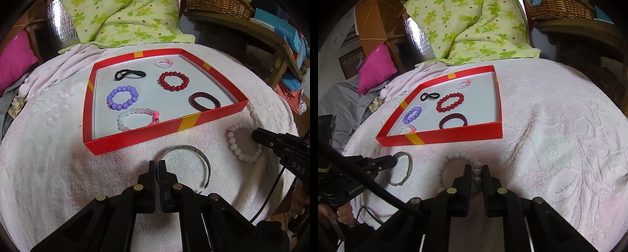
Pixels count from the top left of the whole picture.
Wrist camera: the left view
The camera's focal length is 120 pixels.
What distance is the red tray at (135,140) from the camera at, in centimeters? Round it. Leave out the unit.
14

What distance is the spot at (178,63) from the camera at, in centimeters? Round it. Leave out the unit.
28

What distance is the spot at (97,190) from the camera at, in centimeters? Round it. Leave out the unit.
11

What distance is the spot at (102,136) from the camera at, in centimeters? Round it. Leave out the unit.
15

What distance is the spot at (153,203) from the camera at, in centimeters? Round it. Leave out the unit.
7

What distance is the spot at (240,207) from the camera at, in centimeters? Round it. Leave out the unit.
9

